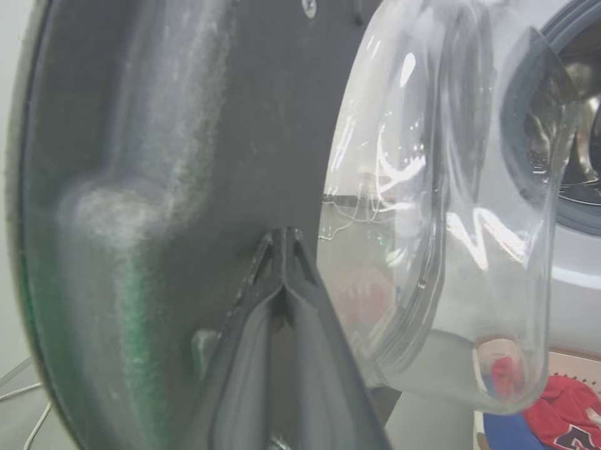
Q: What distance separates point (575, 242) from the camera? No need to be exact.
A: Roughly 456 mm.
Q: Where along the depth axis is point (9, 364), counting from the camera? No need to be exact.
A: Its depth is about 697 mm.
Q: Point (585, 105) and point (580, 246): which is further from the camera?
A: I'd go with point (580, 246).
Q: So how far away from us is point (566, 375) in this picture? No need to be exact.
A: 483 mm, roughly.
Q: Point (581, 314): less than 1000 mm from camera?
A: yep
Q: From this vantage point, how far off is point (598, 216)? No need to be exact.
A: The camera is 431 mm from point (598, 216).
